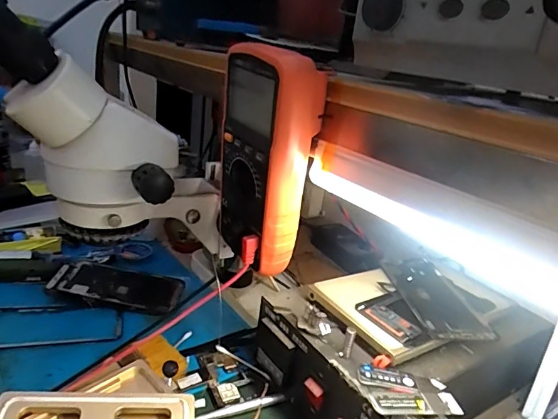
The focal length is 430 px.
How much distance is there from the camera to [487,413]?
1.385 feet

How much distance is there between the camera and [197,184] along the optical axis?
525 mm

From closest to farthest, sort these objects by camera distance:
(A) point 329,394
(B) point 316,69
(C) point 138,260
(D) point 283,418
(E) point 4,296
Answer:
(B) point 316,69
(A) point 329,394
(D) point 283,418
(E) point 4,296
(C) point 138,260

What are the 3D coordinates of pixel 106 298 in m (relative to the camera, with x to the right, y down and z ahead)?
(-0.205, 0.106, 0.513)

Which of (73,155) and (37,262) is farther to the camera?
(37,262)

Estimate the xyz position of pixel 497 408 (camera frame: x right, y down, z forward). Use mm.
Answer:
(218, 198, 431)

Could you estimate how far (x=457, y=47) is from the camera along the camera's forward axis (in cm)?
25.5

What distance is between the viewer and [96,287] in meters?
0.516

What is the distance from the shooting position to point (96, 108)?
1.188ft

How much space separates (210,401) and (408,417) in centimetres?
18.8

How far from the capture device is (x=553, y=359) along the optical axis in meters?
0.405

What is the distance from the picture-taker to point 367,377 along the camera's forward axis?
0.330 metres

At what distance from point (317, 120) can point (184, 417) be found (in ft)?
0.865

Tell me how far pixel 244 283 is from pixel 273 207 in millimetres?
254

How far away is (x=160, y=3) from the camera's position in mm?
702

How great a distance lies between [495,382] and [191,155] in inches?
34.07

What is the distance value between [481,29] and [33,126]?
0.341 m

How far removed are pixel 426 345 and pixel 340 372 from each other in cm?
7.8

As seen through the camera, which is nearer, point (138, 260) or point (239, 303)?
point (239, 303)

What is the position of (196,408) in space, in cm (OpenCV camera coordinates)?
(-7.5, 18.0, 39.3)

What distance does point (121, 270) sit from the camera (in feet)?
1.862

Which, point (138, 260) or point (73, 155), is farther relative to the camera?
point (138, 260)

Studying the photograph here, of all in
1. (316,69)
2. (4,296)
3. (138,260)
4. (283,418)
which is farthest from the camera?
(138,260)
